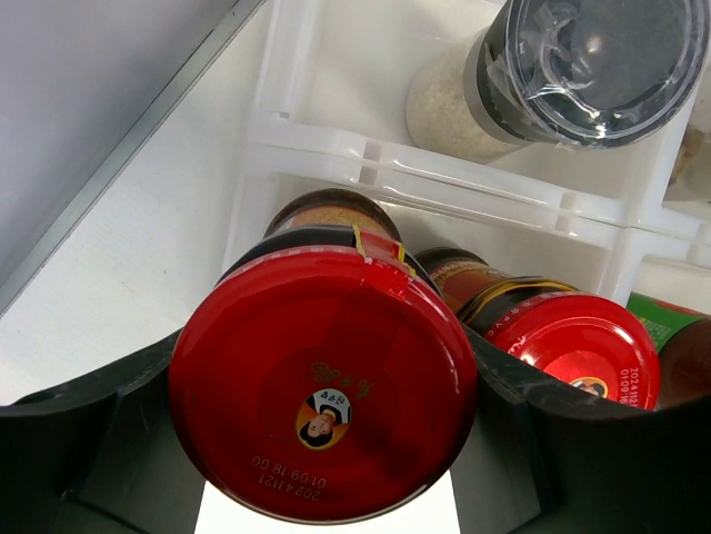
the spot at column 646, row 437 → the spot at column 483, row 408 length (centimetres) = 4.8
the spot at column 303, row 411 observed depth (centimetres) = 9.0
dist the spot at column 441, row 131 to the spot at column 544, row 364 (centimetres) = 12.3
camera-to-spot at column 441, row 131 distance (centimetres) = 20.9
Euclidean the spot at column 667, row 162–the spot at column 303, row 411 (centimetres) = 18.9
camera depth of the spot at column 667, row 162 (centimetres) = 18.4
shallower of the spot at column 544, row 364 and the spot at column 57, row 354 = spot at column 544, row 364
